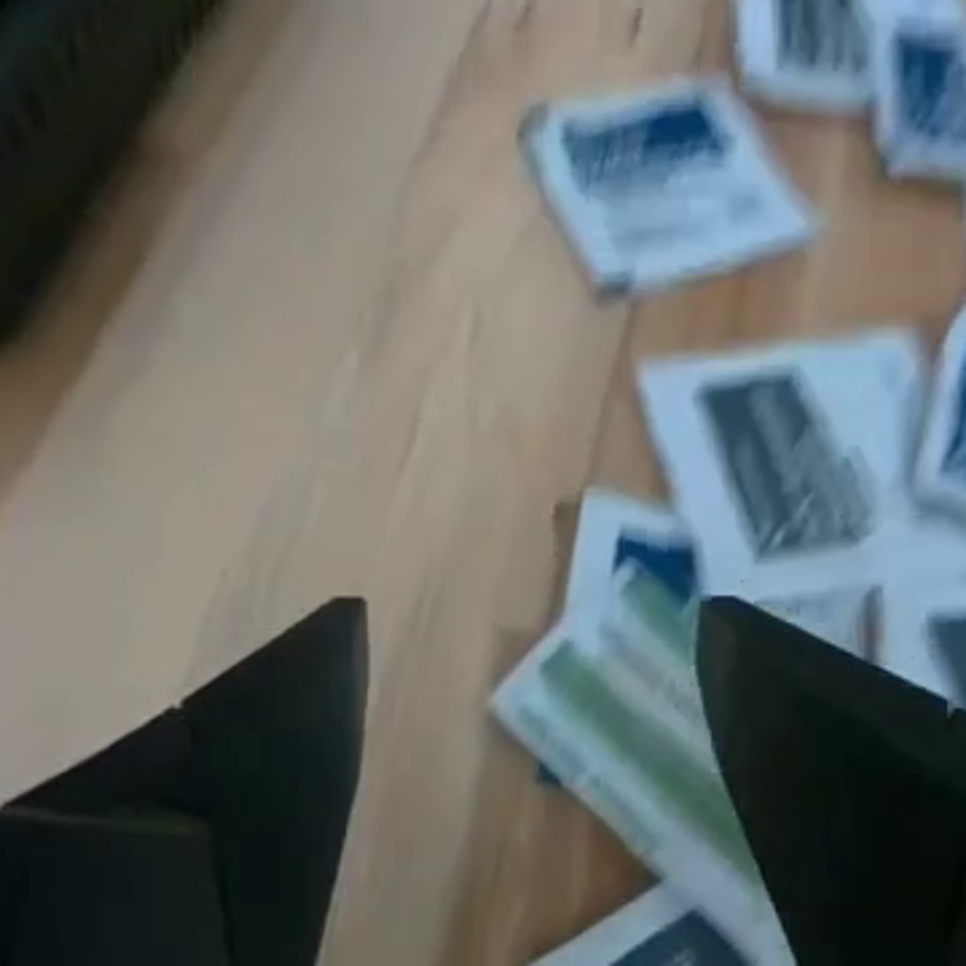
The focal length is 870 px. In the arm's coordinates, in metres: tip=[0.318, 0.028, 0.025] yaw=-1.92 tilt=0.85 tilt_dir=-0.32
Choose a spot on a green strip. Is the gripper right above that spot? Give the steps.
Green strip: at (688, 790)
Where the gripper would land: (531, 707)
Error right in the image ≈ 0.024 m
Error up in the image ≈ -0.013 m
Image right, in the arm's axes = (cos(yaw), sin(yaw)) = (cos(-1.92), sin(-1.92)) = (-0.342, -0.940)
Image up, in the arm's axes = (-sin(yaw), cos(yaw)) = (0.940, -0.342)
Move = error right · image right + error up · image up = 0.024 · (-0.342, -0.940) + (-0.013) · (0.940, -0.342) = (-0.020, -0.018) m
New position = tip + move = (0.318, 0.028) + (-0.020, -0.018) = (0.298, 0.010) m
Length of the move = √((-0.020)² + (-0.018)²) = 0.027 m
Lined up (within 0.02 m)? 0.027 ≥ 0.02, so no
